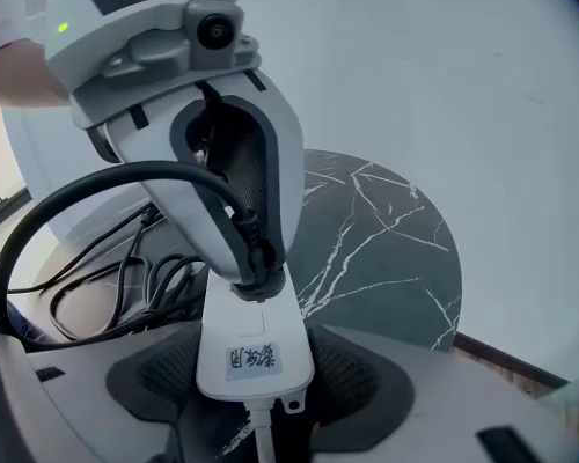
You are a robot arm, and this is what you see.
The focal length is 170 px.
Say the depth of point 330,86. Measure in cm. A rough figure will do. Approx. 45 centimeters.
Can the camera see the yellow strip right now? No.
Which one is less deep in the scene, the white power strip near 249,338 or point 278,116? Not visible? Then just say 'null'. The white power strip near 249,338.
